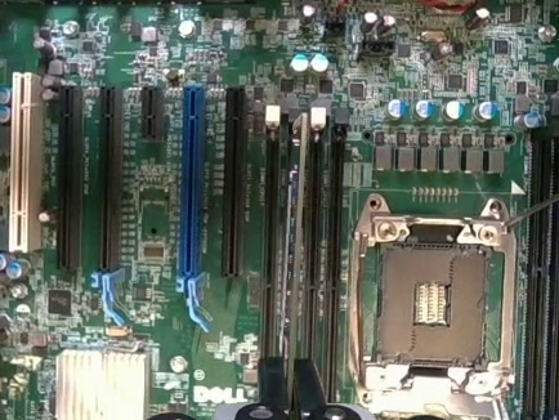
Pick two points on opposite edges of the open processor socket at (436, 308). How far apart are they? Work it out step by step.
Physical size ≈ 7.7 cm
Endpoints: (350, 306), (513, 310)
Apparent size = √((513 - 350)² + (310 - 306)²) = 163 px
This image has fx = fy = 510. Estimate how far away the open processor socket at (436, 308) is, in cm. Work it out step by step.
Distance = focal length × physical size / apparent size = 510 × 7.7 / 163 = 24.1 cm
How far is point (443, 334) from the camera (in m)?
0.241
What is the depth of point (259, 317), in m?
0.248
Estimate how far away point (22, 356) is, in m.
0.257
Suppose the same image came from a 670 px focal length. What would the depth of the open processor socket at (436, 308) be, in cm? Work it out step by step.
Distance = focal length × physical size / apparent size = 670 × 7.7 / 163 = 31.7 cm
